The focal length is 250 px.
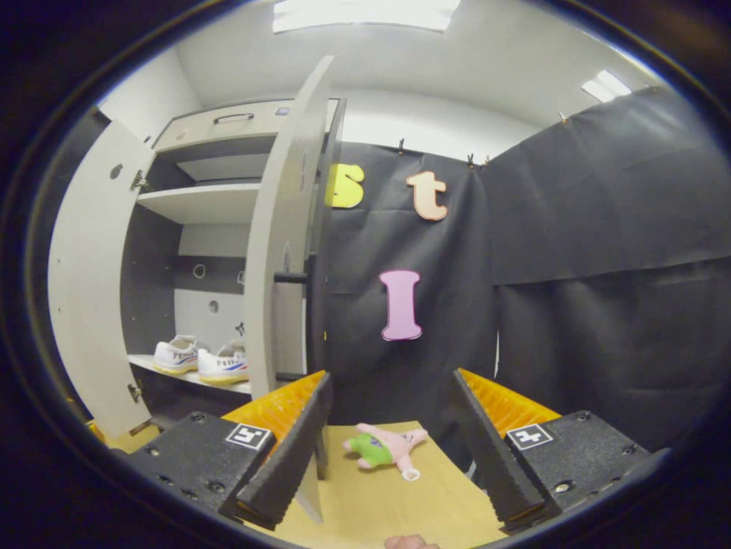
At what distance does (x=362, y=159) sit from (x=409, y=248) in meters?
0.56

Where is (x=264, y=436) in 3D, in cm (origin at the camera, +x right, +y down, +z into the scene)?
(-3.9, 6.7, 6.5)

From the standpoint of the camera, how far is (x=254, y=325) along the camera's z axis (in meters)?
0.16

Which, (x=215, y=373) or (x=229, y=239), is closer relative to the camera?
(x=215, y=373)

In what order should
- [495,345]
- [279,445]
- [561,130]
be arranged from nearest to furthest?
[279,445], [561,130], [495,345]

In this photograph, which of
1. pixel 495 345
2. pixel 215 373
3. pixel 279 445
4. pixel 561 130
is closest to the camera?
pixel 279 445

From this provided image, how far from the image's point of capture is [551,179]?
2.208 feet

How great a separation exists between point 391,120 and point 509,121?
100.9 cm

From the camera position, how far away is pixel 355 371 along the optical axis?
0.93 metres

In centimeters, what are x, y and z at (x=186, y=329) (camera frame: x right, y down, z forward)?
(-60.0, 19.6, 62.8)

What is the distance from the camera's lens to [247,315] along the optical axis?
15.9 cm

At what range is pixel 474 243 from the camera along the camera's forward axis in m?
1.05

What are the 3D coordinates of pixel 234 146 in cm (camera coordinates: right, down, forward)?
(-34.9, -37.4, 47.8)

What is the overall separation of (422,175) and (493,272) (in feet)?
2.08

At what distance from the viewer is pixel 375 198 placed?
1050 mm

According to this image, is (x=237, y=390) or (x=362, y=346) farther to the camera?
(x=362, y=346)

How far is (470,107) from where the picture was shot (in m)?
1.25

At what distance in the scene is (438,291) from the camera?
1008mm

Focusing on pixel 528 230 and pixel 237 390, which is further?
pixel 528 230

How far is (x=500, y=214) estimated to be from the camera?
3.231ft

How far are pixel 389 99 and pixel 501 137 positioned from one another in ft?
2.65

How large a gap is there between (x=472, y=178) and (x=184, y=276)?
1383 millimetres

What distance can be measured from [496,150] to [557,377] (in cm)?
144.2
